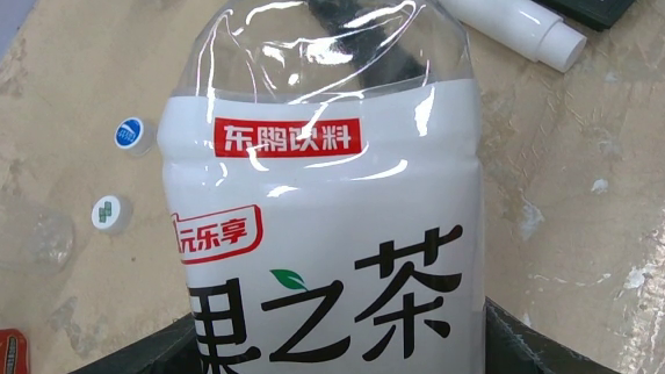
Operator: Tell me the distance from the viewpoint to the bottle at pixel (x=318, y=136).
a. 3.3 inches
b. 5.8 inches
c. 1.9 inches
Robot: a.
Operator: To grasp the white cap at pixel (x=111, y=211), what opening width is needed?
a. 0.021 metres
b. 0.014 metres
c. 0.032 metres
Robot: c.
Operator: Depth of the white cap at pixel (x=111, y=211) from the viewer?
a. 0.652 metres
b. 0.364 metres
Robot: b.
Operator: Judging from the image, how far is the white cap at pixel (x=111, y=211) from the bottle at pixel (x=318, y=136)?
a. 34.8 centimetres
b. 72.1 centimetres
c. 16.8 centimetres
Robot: a.
